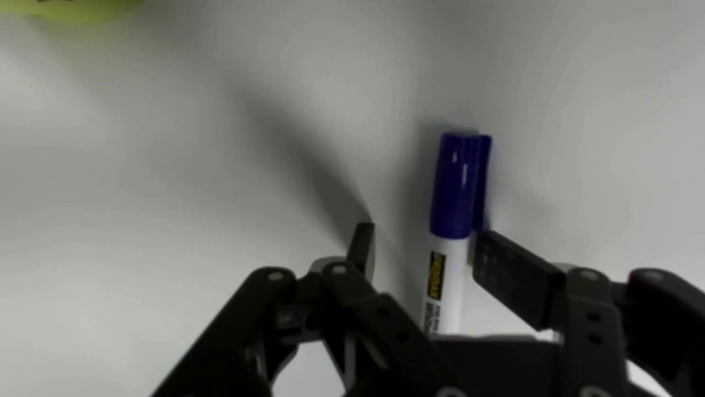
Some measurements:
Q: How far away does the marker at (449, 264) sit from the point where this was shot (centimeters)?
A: I'd say 15.7 cm.
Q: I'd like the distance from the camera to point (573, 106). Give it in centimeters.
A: Point (573, 106) sits about 14.5 cm away.
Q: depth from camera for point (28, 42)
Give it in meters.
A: Close to 0.156 m.
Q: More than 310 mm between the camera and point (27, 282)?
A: No
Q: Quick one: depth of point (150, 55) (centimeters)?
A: Looks like 15.4 cm.
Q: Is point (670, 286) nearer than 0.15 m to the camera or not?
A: Yes
